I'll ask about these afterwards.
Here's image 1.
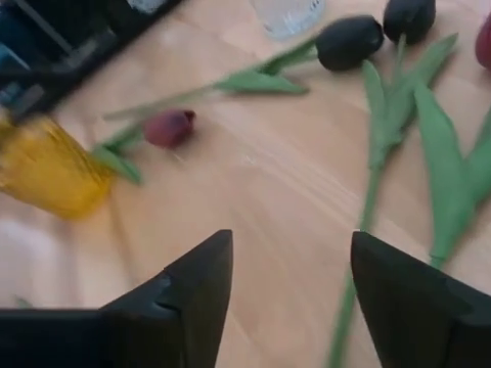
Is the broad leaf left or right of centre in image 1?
right

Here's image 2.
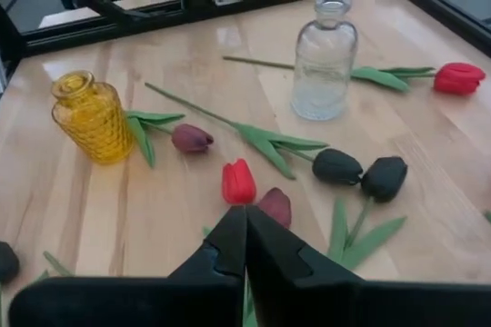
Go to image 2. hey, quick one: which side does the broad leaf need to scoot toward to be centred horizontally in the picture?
left

